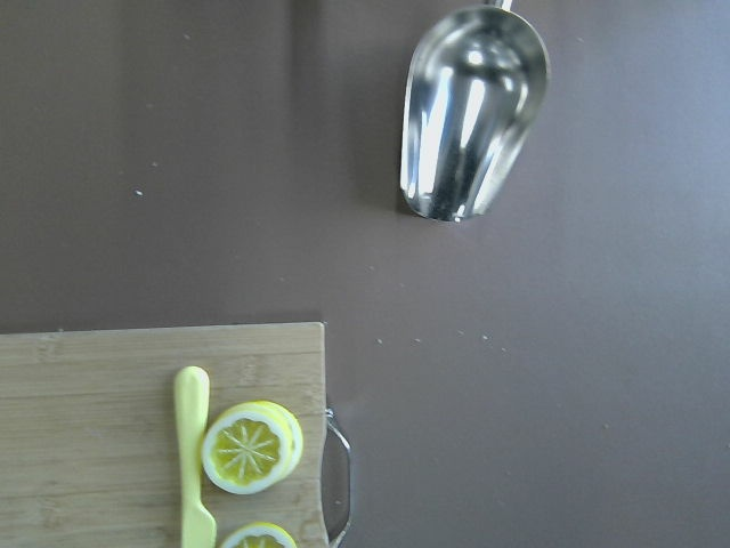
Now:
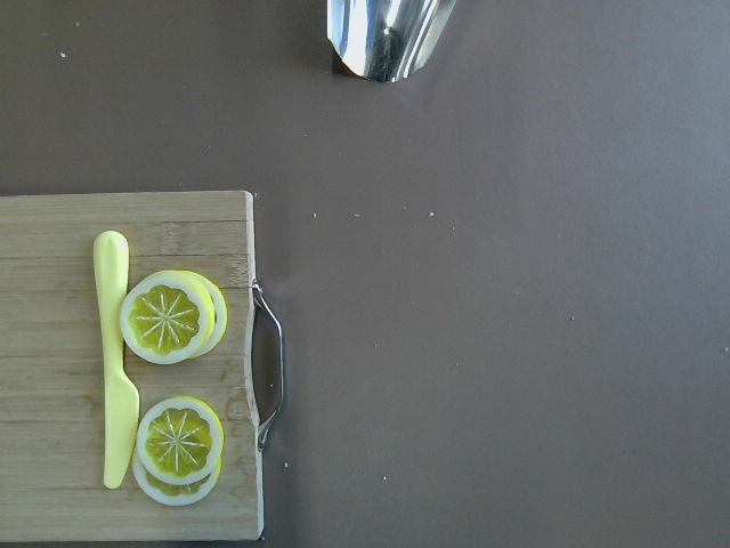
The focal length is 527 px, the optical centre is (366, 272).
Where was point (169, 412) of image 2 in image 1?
[247, 540]
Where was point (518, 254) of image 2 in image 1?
[559, 372]
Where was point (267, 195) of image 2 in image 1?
[335, 323]
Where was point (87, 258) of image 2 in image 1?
[164, 391]
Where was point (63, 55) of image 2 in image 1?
[139, 192]
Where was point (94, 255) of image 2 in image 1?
[174, 390]
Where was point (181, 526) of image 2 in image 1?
out of view
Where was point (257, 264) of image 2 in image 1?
[327, 388]
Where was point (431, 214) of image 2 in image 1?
[484, 337]
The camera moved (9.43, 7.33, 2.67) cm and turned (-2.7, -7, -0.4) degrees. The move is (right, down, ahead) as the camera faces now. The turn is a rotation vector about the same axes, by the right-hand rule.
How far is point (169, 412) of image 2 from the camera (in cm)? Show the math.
In image 1: (247, 540)
Lens distortion: small
With the camera's turn undone = (247, 540) rotated by (2.7, 7, 0.4) degrees = (313, 504)
Parallax in x = 313 - 169 = 144 px
Pixels from centre = 313 - 366 = -53 px
Depth = (focal length × move right - pixels from centre × move ahead) / parallax = (527 × 9.43 - (-53) × 2.67) / 144 = (4969.61 - (-141.51)) / 144 = 5111.12 / 144 = 35.5 cm
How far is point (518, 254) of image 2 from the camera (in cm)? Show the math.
In image 1: (559, 372)
Lens distortion: small
With the camera's turn undone = (559, 372) rotated by (2.7, 7, 0.4) degrees = (633, 353)
Parallax in x = 633 - 518 = 115 px
Pixels from centre = 633 - 366 = 267 px
Depth = (focal length × move right - pixels from centre × move ahead) / parallax = (527 × 9.43 - 267 × 2.67) / 115 = (4969.61 - 712.89) / 115 = 4256.72 / 115 = 37.0 cm
